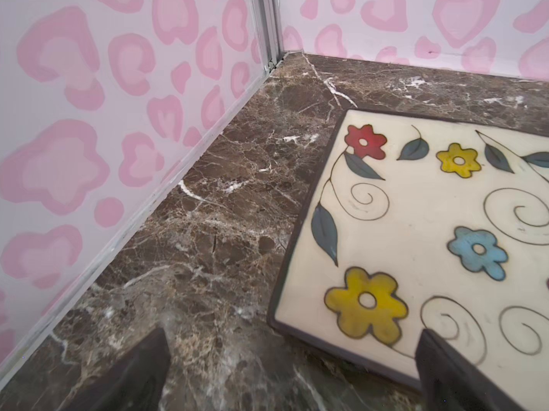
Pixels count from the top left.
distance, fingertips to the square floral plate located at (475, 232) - 16 centimeters
